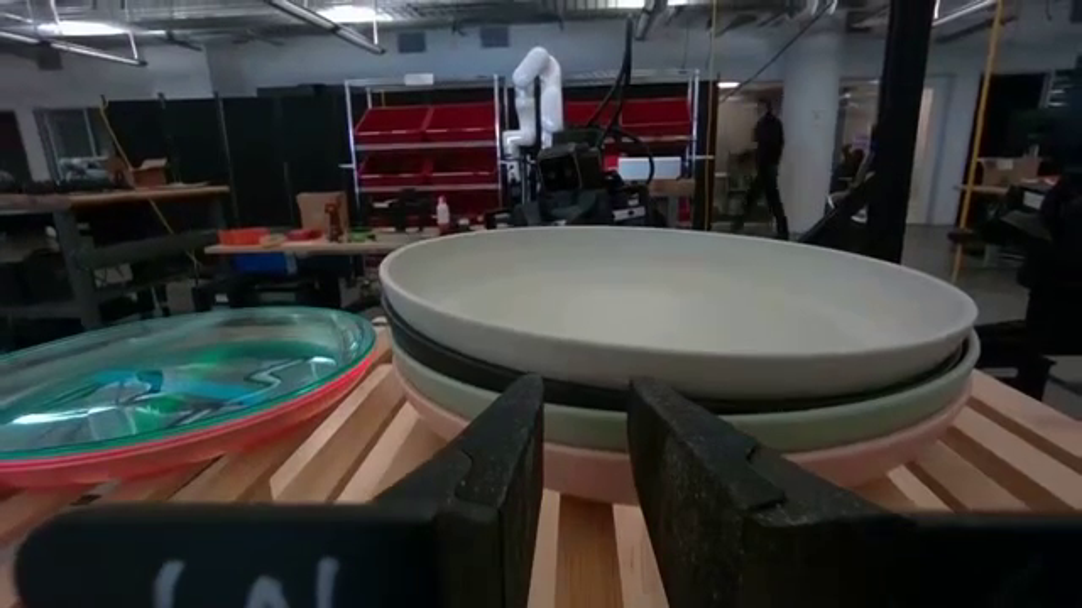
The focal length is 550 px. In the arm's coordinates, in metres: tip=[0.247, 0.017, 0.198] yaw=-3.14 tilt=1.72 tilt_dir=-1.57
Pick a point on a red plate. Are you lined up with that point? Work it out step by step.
Red plate: pixel (168, 448)
Going straight down, the gripper lands at: (595, 417)
Gap right in the picture ≈ -0.126 m
Gap up in the picture ≈ 0.050 m (measured in the arm's xy plane; from this camera angle, the point appears below the landing spot)
Picture right, in the arm's axes = (cos(yaw), sin(yaw)) = (cos(-3.14), sin(-3.14)) = (-1.000, -0.002)
Picture up, in the arm's axes = (-sin(yaw), cos(yaw)) = (0.002, -1.000)
Move = gap right × picture right + gap up × picture up = -0.126 × (-1.000, -0.002) + 0.050 × (0.002, -1.000) = (0.126, -0.050) m
Target = tip + move = (0.247, 0.017) + (0.126, -0.050) = (0.373, -0.033) m
Distance to move = √(0.126² + (-0.050)²) = 0.136 m
Lined up (within 0.02 m)? 0.136 ≥ 0.02, so no
